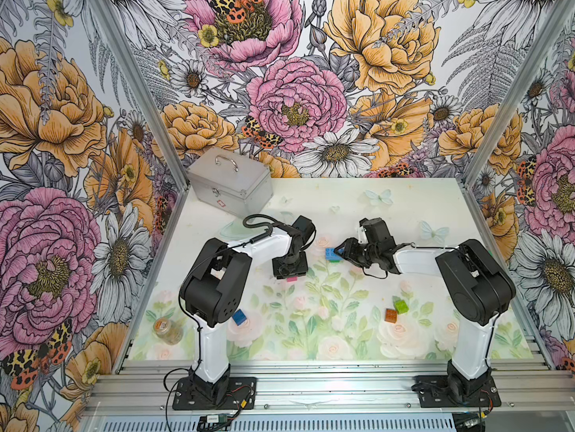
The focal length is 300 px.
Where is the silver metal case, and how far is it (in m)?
(229, 181), 1.028 m
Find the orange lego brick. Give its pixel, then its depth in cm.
(390, 316), 86.9 cm
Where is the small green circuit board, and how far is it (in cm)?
(220, 418), 71.7 cm
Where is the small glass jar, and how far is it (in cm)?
(171, 332), 80.8 cm
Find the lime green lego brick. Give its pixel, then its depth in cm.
(401, 306), 89.0 cm
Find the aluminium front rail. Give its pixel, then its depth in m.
(113, 389), 0.828 m
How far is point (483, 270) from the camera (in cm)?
57.4
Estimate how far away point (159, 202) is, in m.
1.095
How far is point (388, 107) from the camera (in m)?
1.025
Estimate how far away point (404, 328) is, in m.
0.863
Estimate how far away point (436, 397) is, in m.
0.747
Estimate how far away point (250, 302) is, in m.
0.911
